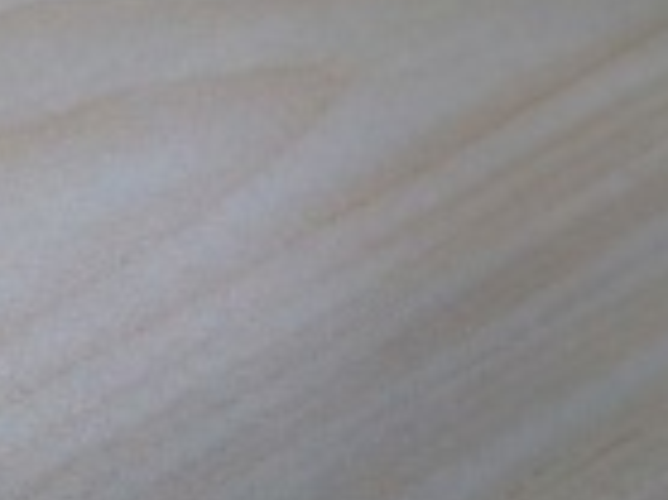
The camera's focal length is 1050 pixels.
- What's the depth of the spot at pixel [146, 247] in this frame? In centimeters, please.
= 11.5
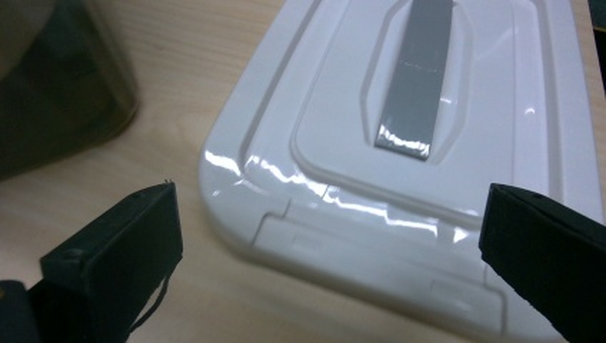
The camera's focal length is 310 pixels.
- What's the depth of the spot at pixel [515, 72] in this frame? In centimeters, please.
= 17.1
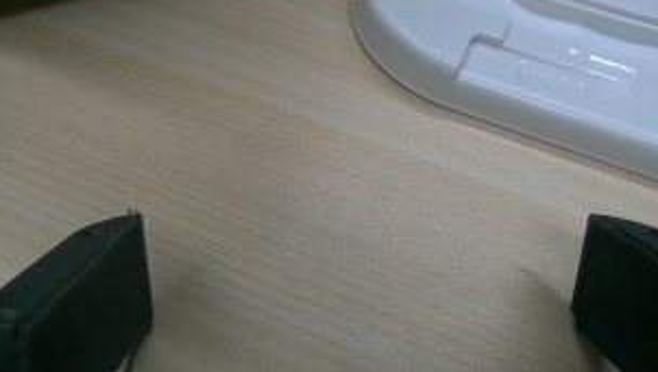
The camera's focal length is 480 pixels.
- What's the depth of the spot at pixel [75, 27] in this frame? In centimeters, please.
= 14.2
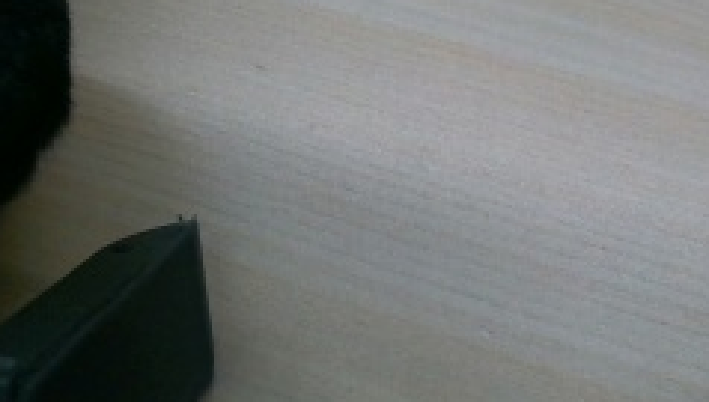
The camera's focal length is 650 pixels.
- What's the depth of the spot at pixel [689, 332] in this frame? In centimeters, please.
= 9.4
